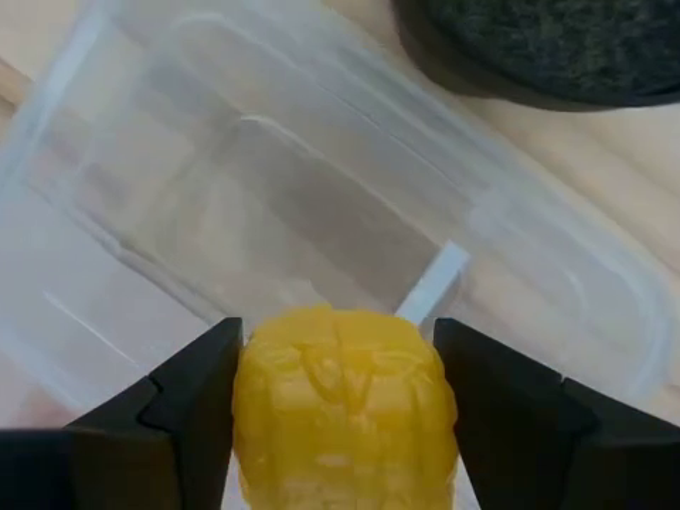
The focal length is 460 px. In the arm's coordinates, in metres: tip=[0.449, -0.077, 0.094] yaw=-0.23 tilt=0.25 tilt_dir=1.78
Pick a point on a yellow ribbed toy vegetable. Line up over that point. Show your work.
Yellow ribbed toy vegetable: at (343, 381)
Spot straight below the gripper: (349, 336)
Error right in the image ≈ -0.001 m
Error up in the image ≈ 0.001 m
Image right, in the arm's axes = (cos(yaw), sin(yaw)) = (cos(-0.23), sin(-0.23)) = (0.974, -0.228)
Image up, in the arm's axes = (-sin(yaw), cos(yaw)) = (0.228, 0.974)
Move = error right × image right + error up × image up = -0.001 × (0.974, -0.228) + 0.001 × (0.228, 0.974) = (-0.001, 0.001) m
Goal = tip + move = (0.449, -0.077) + (-0.001, 0.001) = (0.448, -0.076) m
Length of the move = √((-0.001)² + 0.001²) = 0.001 m
Already lined up (within 0.02 m)? 0.001 < 0.02, so yes
